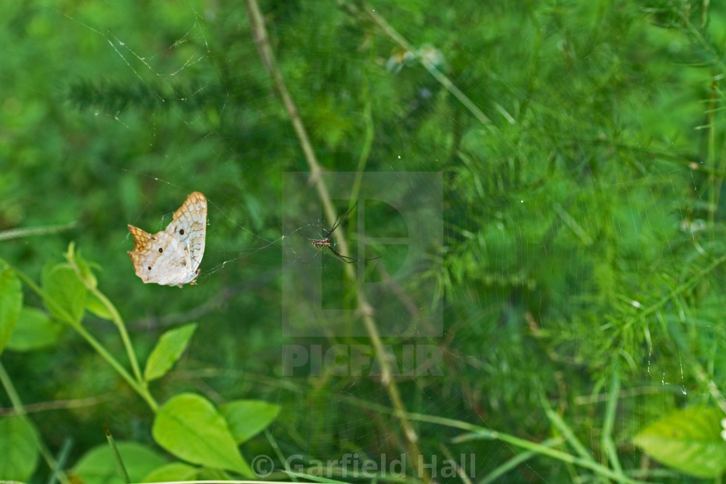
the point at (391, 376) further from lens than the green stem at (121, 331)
yes
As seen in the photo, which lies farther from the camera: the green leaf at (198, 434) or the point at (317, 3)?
the point at (317, 3)
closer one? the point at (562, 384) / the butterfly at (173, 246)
the butterfly at (173, 246)
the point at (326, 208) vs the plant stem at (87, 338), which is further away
the point at (326, 208)
